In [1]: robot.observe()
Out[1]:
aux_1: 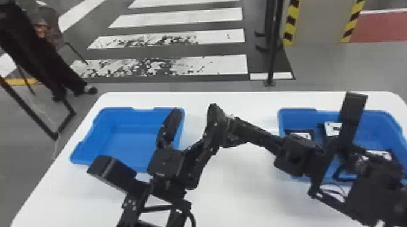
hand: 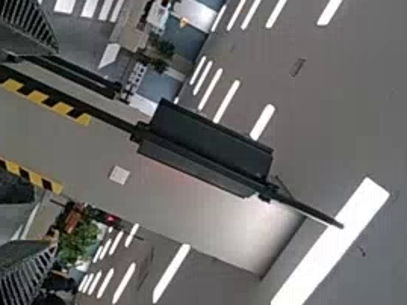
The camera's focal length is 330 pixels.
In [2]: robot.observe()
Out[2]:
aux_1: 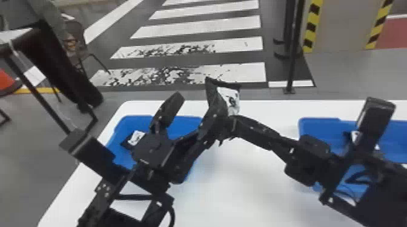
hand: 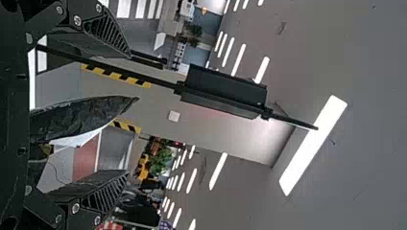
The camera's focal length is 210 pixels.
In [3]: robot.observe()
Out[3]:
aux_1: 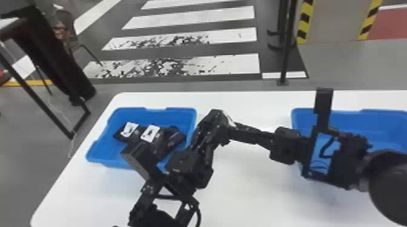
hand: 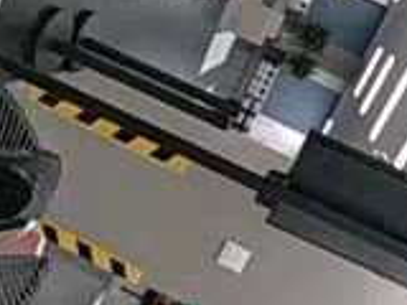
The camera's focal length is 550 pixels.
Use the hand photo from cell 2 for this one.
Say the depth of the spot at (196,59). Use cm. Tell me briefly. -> Roughly 1197cm from the viewpoint.
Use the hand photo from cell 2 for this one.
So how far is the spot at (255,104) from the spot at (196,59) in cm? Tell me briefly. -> About 1069cm, straight-line.
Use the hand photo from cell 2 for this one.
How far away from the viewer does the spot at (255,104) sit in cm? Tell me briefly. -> It's roughly 176cm from the lens.
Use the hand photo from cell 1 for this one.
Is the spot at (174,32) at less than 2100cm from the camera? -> yes
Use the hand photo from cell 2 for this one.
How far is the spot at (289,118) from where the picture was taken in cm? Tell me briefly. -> 177cm, roughly.
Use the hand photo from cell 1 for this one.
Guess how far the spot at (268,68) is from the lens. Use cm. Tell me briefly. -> Looks like 518cm.
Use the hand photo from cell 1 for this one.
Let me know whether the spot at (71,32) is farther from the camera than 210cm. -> yes
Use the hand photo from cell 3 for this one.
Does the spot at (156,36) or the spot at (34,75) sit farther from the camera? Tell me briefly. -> I'd go with the spot at (156,36).
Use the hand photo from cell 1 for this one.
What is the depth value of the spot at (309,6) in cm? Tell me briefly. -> 473cm, roughly.
